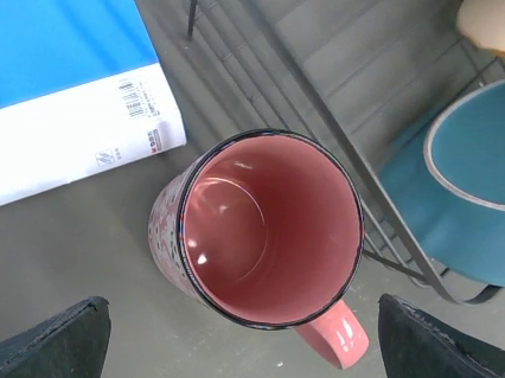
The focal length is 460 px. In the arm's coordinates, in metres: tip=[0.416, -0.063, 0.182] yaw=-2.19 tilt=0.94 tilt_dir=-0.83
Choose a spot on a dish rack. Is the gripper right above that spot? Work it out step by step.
Dish rack: at (228, 17)
Going straight down, the gripper lands at: (212, 298)
Offset right in the image ≈ 0.032 m
Offset up in the image ≈ 0.180 m
Image right, in the arm's axes = (cos(yaw), sin(yaw)) = (cos(-2.19), sin(-2.19)) = (-0.580, -0.814)
Image up, in the arm's axes = (-sin(yaw), cos(yaw)) = (0.814, -0.580)
Move = offset right * image right + offset up * image up = 0.032 * (-0.580, -0.814) + 0.180 * (0.814, -0.580) = (0.128, -0.130) m
New position = tip + move = (0.416, -0.063) + (0.128, -0.130) = (0.544, -0.193) m
Distance to move = sqrt(0.128^2 + (-0.130)^2) = 0.182 m
Lined up (within 0.02 m)? 0.182 >= 0.02, so no
